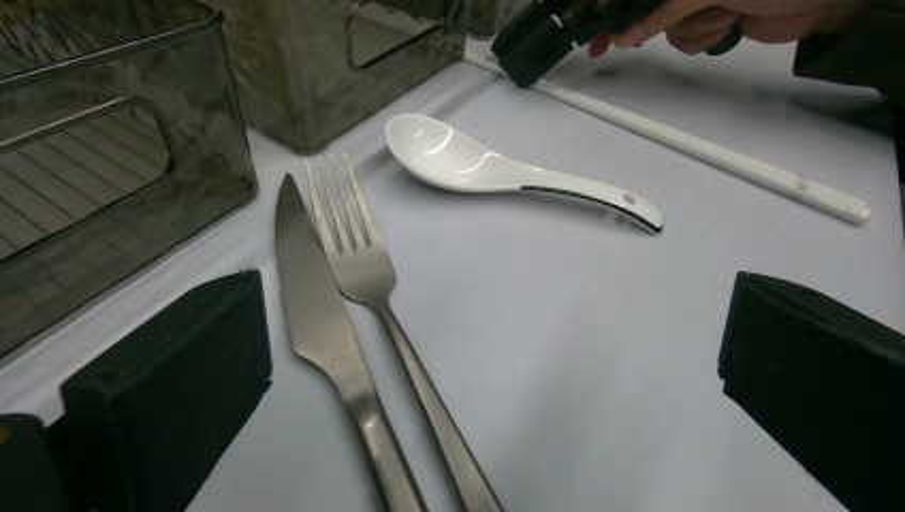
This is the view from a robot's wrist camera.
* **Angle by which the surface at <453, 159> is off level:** 29 deg
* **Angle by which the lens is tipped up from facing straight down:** 42 deg
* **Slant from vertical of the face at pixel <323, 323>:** 84 deg
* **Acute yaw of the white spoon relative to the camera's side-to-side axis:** 9 deg
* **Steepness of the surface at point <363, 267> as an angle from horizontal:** 2 deg
